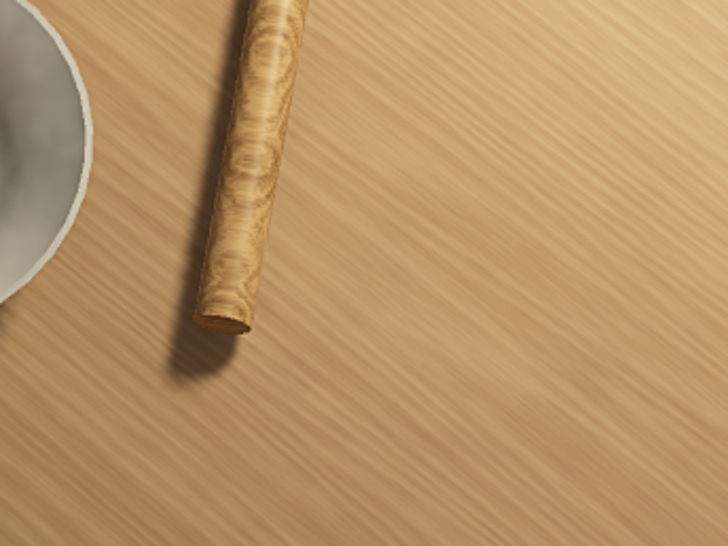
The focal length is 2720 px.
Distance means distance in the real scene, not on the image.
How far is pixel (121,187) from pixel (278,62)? 87 mm
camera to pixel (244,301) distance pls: 1143 mm
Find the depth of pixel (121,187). 1180 mm
